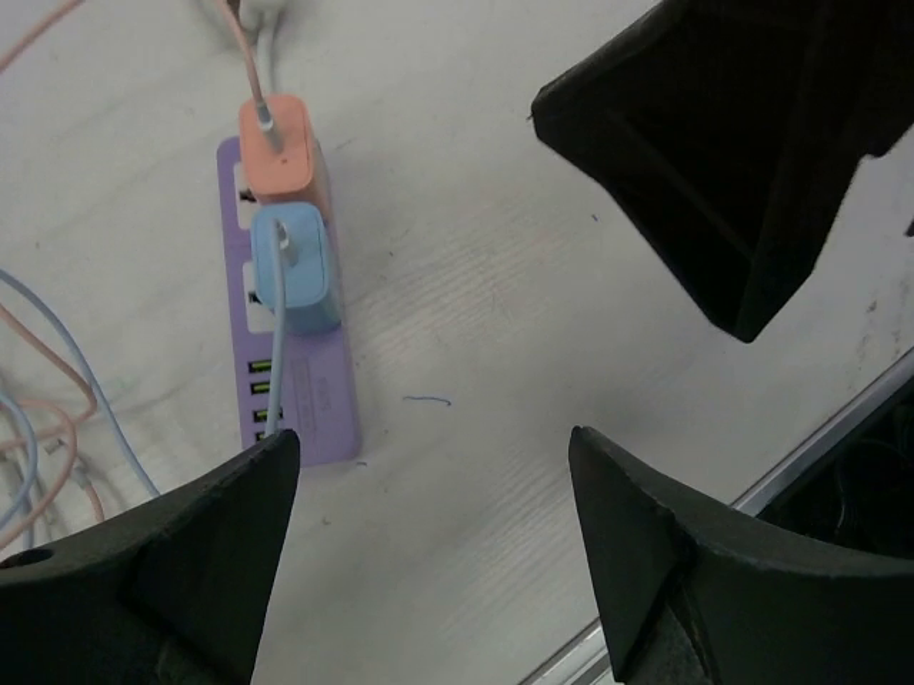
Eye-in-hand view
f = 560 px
Straight-line distance from the fingertips of the gripper to the purple power strip near (319, 386): at most 300 millimetres? (yes/no)
Yes.
To get to the blue plug near (312, 303), does the orange plug near (290, 174) need to travel up or down in the frame?
down
Lateral avoidance of the blue plug near (312, 303): which direction should the gripper move?
right
gripper left or right of the orange plug near (290, 174)?
right
